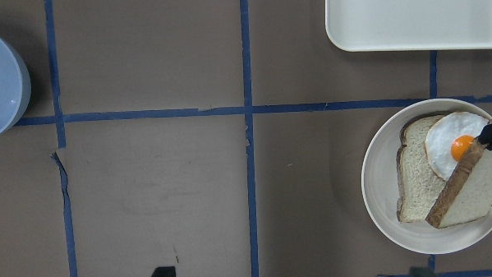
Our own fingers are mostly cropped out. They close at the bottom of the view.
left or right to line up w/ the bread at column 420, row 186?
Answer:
Right.
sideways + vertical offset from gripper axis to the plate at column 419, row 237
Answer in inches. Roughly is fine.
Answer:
Right 8 in; down 4 in.
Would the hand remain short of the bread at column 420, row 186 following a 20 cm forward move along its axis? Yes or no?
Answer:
Yes.
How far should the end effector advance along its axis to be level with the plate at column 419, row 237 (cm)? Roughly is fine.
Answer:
~33 cm.
